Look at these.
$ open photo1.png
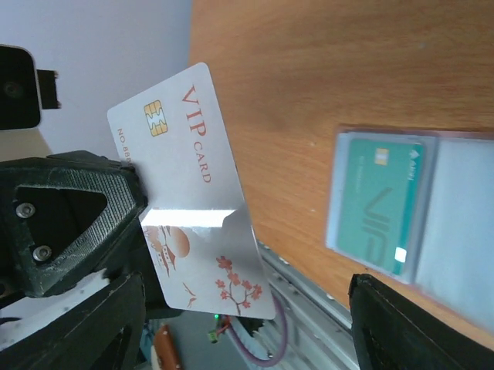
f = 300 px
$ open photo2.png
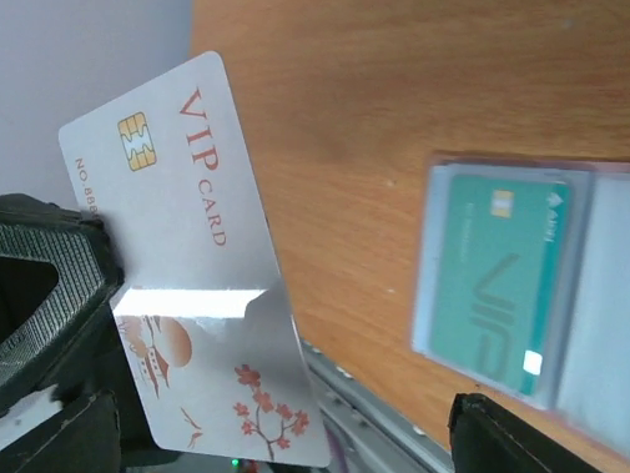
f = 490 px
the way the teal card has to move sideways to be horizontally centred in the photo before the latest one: left.
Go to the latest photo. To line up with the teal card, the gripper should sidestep right.
